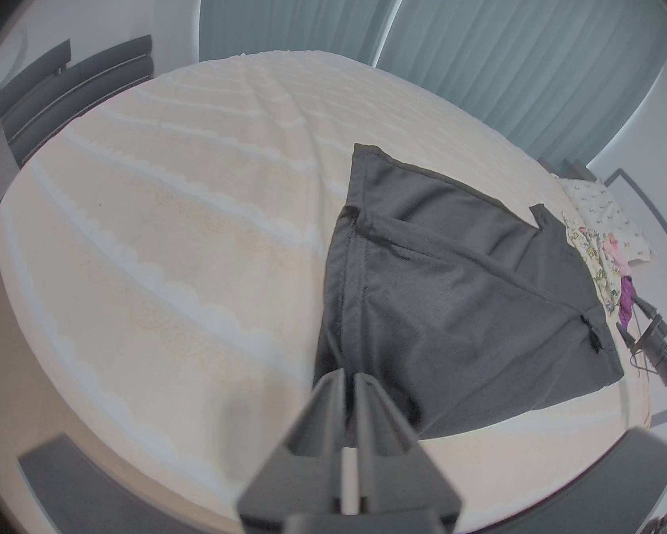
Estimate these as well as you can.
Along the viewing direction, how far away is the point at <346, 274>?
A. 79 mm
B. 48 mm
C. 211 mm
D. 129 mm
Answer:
D
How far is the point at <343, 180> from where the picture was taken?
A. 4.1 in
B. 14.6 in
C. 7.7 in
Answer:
C
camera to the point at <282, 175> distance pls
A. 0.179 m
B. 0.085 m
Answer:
A
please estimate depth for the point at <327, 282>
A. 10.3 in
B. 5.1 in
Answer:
B
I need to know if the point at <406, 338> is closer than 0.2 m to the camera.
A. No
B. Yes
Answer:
B
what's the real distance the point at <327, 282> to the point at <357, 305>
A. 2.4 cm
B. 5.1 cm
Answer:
A
